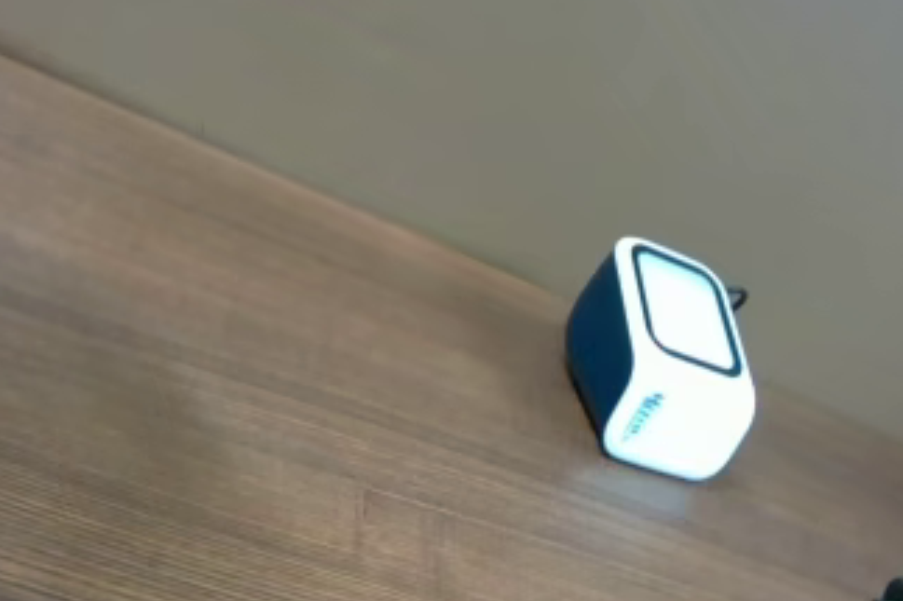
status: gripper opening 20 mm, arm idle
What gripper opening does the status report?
20 mm
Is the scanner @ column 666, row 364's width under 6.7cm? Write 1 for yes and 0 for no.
0
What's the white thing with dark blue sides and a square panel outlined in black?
It looks like a boxy tabletop scanner.
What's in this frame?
A small white and dark blue boxy device with a square window sits on a wood-grain surface against a plain wall.
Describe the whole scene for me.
The view is tilted, showing a brown wood-grain surface running along a plain gray-beige wall. A white and dark blue device with a square window sits on the right, near the wall, with a bit of black cable behind it. The rest of the surface is mostly empty, apart from a small dark object at the bottom right corner.
